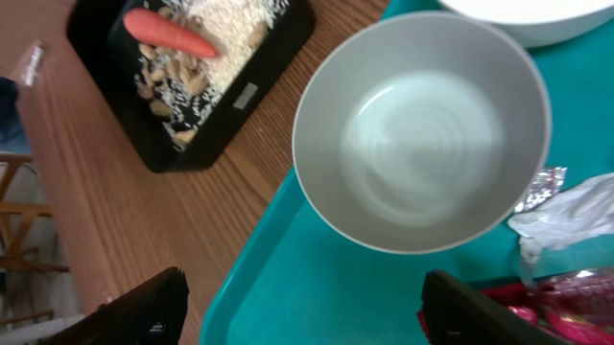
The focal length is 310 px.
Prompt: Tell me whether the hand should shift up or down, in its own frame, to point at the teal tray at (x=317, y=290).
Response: down

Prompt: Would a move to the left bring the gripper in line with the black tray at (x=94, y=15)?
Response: Yes.

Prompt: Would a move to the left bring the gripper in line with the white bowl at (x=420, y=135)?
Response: No.

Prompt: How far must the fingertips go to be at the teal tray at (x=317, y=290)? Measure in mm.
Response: 125

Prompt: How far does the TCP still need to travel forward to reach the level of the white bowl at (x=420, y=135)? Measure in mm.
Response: 110

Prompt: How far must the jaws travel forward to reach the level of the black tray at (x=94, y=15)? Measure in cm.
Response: 32.6

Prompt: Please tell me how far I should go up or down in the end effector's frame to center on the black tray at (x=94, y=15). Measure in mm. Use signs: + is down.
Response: -87

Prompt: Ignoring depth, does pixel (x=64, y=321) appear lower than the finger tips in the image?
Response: Yes.

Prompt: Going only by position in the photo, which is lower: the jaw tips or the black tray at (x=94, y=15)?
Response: The jaw tips.

